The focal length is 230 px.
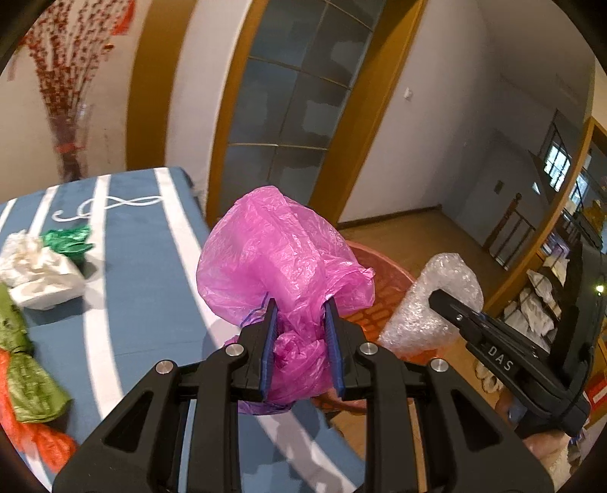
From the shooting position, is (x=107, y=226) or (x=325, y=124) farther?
(x=325, y=124)

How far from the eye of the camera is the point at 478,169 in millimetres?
3524

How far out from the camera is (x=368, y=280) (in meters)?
0.130

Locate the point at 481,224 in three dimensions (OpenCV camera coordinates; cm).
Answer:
(327.3, -39.2, 335.5)

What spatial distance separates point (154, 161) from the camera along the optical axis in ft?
2.332

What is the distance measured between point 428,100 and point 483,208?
299.8 centimetres

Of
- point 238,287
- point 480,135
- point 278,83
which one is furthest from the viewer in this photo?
point 480,135

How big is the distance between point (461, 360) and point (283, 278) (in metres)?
1.655

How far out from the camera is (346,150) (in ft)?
4.968

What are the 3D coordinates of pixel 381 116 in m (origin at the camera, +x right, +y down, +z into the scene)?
(0.501, -0.832, 1.276)

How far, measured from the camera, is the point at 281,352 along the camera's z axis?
0.307 ft

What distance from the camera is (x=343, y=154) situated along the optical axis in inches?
60.62

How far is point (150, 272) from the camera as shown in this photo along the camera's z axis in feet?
0.733

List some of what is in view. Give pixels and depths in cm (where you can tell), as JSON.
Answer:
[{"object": "white wad", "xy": [38, 273]}, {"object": "crumpled pink plastic bag", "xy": [280, 258], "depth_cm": 11.0}, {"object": "green bag", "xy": [27, 368]}, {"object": "orange basket", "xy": [383, 288], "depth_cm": 41.4}, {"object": "orange bag", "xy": [34, 435]}, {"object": "green foil scrap", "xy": [68, 242]}]

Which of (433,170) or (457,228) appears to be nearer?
(433,170)

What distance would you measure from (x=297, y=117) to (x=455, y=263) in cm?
142.1

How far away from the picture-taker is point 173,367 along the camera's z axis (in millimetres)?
60

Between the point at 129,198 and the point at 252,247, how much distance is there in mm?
332
